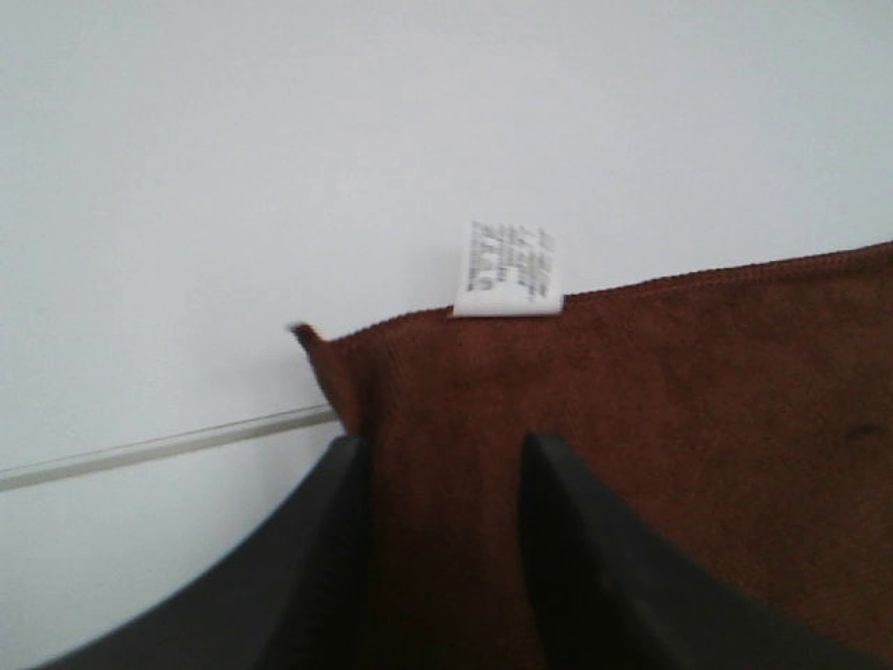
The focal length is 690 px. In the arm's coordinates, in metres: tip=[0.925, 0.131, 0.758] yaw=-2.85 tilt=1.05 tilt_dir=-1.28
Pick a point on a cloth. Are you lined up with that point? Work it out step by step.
Cloth: at (699, 418)
Spot straight below the gripper: (437, 556)
Error right in the image ≈ 0.065 m
Error up in the image ≈ 0.036 m
Image right, in the arm's axes = (cos(yaw), sin(yaw)) = (cos(-2.85), sin(-2.85)) = (-0.958, -0.287)
Image up, in the arm's axes = (-sin(yaw), cos(yaw)) = (0.287, -0.958)
Move = error right × image right + error up × image up = 0.065 × (-0.958, -0.287) + 0.036 × (0.287, -0.958) = (-0.052, -0.053) m
New position = tip + move = (0.925, 0.131) + (-0.052, -0.053) = (0.873, 0.078) m
Length of the move = √((-0.052)² + (-0.053)²) = 0.074 m
Lined up (within 0.02 m)? 0.074 ≥ 0.02, so no
